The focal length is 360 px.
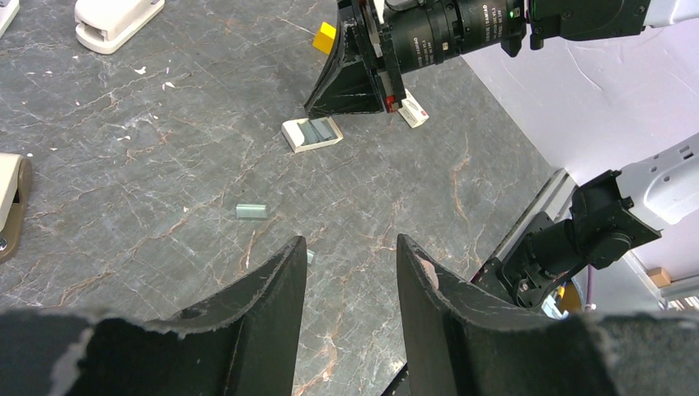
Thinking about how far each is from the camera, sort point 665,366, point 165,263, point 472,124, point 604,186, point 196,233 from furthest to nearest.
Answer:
point 472,124 → point 604,186 → point 196,233 → point 165,263 → point 665,366

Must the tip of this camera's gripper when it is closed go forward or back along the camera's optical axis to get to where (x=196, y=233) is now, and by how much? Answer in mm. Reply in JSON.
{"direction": "forward", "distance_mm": 126}

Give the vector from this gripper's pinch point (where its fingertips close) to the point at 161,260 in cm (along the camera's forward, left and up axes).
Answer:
(10.3, 13.6, -2.5)

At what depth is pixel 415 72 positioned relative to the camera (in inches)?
23.04

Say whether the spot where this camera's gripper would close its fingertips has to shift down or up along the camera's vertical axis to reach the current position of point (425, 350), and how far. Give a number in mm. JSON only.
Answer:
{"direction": "down", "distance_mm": 18}

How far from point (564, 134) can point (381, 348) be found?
1.970 feet

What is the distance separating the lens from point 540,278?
1.522 ft

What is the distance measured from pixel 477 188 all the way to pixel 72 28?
0.49 metres

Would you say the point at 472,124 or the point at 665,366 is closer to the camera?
the point at 665,366

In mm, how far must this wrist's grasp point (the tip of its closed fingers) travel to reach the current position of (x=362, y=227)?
217

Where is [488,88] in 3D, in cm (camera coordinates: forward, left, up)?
(71.4, -26.9, 22.2)

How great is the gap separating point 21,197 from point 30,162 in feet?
0.10

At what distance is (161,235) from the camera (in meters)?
0.26

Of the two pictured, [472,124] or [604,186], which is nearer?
[604,186]

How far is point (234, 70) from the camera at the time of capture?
1.237ft

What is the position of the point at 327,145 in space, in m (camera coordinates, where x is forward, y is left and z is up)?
(0.395, 0.030, 0.059)

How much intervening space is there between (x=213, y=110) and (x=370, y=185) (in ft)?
0.59

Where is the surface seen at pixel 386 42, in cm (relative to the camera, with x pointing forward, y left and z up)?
(27.0, -2.4, 11.9)

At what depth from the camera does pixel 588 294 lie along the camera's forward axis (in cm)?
51.7

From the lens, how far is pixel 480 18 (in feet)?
0.91

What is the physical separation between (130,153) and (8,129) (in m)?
0.07

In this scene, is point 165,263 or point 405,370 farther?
point 405,370

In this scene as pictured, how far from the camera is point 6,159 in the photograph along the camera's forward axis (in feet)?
0.67

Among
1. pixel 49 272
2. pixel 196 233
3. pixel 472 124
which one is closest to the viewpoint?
pixel 49 272

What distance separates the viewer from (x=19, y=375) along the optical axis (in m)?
0.03

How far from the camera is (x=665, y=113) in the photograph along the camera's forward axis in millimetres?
587

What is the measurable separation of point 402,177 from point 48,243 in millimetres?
336
